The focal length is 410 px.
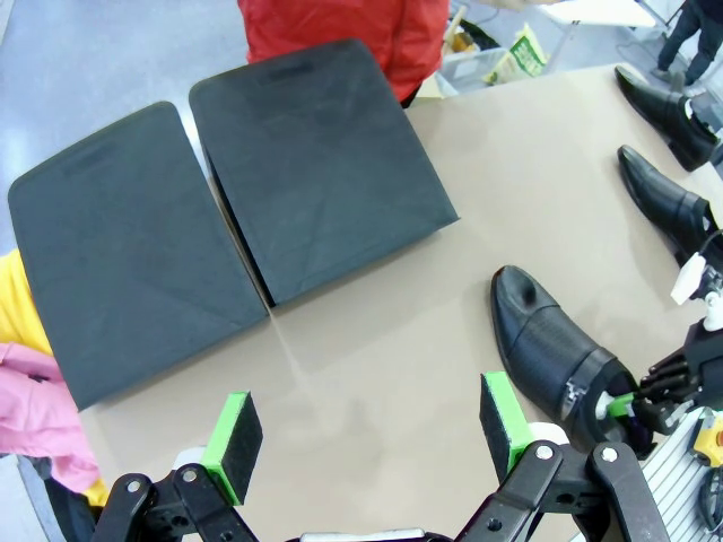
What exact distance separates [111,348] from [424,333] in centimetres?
32.2

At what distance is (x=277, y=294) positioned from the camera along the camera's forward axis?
373 millimetres

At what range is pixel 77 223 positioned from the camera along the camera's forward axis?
1.089ft

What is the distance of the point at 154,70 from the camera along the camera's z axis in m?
1.762

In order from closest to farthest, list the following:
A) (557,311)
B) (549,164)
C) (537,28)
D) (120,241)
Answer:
(120,241) → (557,311) → (549,164) → (537,28)

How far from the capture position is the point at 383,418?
40.5cm

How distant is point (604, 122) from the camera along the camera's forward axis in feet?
2.037

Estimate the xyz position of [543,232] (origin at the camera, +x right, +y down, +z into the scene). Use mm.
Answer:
(242, -62, 512)

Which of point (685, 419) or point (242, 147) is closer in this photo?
point (242, 147)

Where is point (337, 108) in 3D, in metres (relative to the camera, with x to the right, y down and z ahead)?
(-0.028, -0.181, 0.412)

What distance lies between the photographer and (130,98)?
66.22 inches

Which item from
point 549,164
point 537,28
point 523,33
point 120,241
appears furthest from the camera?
point 537,28

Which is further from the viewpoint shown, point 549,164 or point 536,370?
point 549,164

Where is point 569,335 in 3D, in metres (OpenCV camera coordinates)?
(0.221, 0.062, 0.397)

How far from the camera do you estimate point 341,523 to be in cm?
36.1

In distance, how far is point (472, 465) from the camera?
0.397m

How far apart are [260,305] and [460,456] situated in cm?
25.9

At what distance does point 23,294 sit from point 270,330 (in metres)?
0.531

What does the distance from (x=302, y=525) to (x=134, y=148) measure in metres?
0.414

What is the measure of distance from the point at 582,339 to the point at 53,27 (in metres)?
3.358

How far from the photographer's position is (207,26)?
1.914 meters

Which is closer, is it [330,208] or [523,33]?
[330,208]

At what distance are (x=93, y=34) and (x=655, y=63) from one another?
4466mm
